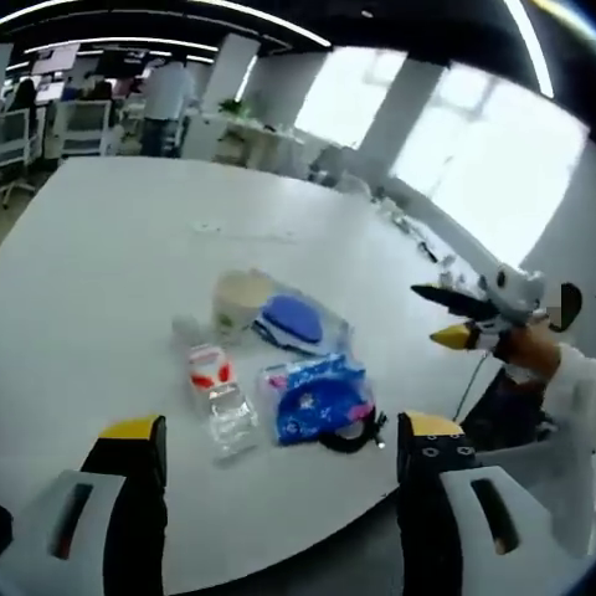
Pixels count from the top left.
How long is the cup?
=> close to 9.6 centimetres
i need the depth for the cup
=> Roughly 34.4 centimetres.
